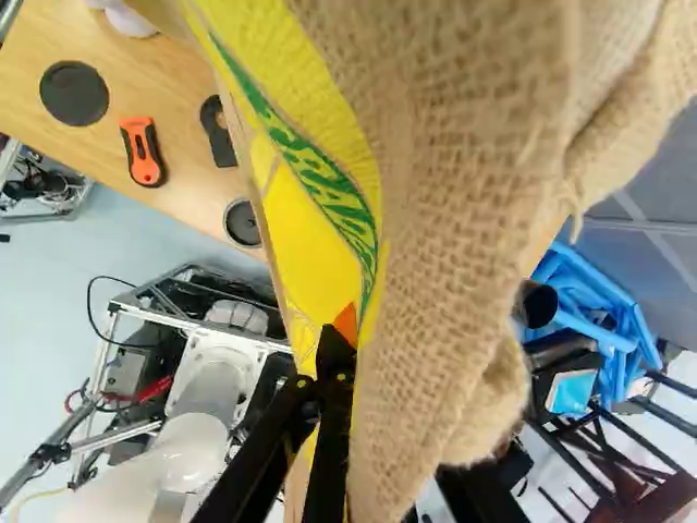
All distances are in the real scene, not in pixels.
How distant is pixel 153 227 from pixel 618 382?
8.244 feet

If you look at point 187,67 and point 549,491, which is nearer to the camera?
point 187,67

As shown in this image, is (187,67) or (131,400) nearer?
(187,67)

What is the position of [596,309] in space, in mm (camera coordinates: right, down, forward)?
(1487, 238, 1617)

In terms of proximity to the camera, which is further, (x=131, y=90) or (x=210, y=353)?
(x=210, y=353)

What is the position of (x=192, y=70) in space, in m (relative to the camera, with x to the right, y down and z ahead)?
(-0.254, -0.307, 0.388)

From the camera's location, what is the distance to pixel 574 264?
4.240 ft

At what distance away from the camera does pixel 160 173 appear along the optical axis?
0.397m

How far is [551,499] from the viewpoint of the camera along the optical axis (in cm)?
197.6

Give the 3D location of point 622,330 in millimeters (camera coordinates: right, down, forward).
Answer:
(1529, 341, 1486)

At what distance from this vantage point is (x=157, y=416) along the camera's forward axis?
65.2cm

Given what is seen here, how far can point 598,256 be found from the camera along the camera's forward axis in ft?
3.947

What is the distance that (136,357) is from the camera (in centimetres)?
66.6

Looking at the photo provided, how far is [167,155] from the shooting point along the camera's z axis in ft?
1.332

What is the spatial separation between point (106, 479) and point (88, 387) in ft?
1.372

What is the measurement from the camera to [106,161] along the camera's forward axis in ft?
1.270

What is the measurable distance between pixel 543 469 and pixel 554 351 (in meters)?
1.668

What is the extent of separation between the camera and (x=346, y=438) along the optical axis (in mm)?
99

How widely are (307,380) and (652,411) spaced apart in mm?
2859

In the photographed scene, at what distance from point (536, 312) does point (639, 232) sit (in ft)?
2.435

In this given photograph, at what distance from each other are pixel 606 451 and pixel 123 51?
1.943 metres

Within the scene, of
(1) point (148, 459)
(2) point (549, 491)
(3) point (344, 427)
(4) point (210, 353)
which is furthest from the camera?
(2) point (549, 491)

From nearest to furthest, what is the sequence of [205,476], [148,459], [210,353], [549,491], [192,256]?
1. [148,459]
2. [205,476]
3. [210,353]
4. [192,256]
5. [549,491]
